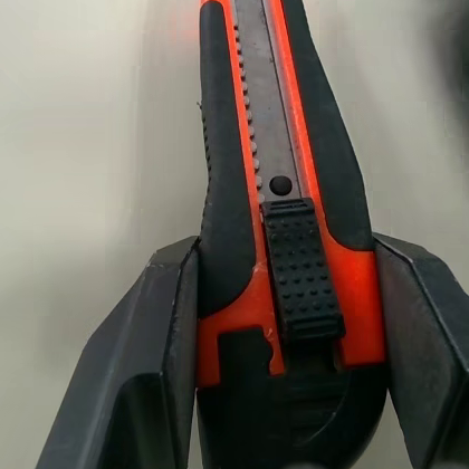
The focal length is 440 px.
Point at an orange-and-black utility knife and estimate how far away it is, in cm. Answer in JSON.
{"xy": [290, 374], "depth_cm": 8.3}
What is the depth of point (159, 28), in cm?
13.0
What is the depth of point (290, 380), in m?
0.082
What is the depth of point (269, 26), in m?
0.121
